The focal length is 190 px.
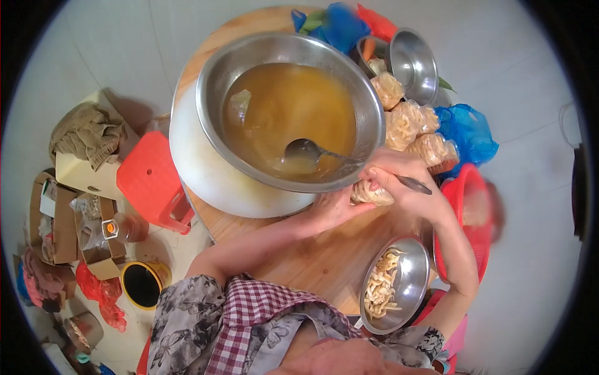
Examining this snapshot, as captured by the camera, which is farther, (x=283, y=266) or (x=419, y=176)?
(x=283, y=266)

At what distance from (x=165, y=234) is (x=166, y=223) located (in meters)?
0.411

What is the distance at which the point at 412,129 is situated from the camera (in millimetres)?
396

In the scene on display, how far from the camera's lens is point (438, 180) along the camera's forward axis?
1.976 ft

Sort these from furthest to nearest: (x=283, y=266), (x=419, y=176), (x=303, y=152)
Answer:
(x=283, y=266), (x=303, y=152), (x=419, y=176)

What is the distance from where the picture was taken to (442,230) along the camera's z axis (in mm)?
212

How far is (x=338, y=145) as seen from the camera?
42.9 cm

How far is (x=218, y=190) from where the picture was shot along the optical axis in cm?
35.8

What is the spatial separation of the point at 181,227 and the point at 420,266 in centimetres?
101.5

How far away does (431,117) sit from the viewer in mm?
448

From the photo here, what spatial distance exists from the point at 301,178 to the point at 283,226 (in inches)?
3.95

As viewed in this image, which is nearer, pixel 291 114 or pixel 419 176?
pixel 419 176

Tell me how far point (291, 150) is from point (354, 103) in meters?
0.225

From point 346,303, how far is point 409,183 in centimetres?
37.1

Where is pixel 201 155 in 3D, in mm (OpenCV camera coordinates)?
(-185, -72, 352)

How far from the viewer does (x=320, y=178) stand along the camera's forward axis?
1.246 feet

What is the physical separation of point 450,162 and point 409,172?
478 millimetres

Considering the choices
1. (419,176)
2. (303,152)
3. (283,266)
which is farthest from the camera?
(283,266)

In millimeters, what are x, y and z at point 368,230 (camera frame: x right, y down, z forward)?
(202, 103, 479)

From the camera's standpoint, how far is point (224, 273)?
1.038 ft

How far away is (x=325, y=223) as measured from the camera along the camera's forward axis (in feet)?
1.210

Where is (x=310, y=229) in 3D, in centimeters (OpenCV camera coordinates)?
(3.3, 7.3, 36.4)
